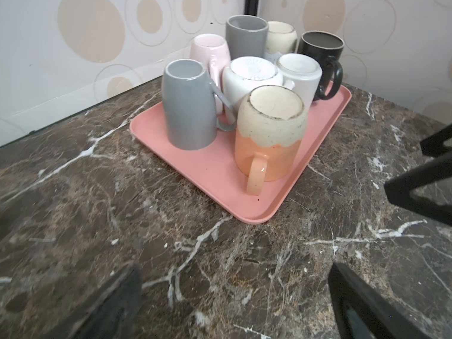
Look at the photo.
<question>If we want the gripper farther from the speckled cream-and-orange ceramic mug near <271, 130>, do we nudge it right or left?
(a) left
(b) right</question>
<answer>a</answer>
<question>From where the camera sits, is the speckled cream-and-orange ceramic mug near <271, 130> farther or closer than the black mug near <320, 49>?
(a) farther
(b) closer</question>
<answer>b</answer>
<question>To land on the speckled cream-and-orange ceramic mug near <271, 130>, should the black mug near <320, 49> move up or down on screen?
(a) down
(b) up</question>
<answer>a</answer>
